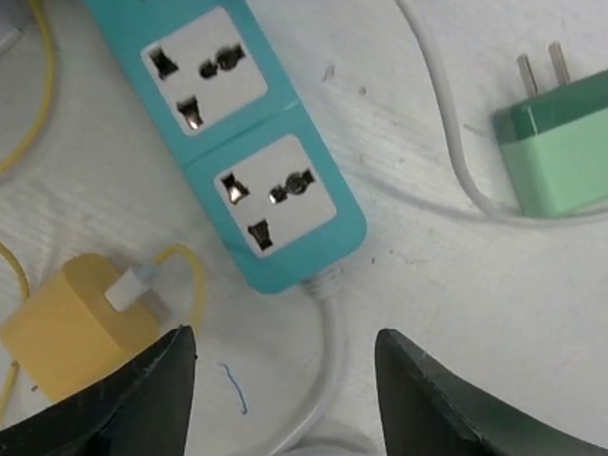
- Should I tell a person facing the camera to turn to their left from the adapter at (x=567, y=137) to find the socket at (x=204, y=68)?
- No.
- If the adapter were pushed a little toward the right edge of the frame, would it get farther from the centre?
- Yes.
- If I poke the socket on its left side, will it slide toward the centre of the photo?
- Yes.
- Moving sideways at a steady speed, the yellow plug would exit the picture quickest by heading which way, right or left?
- Left.
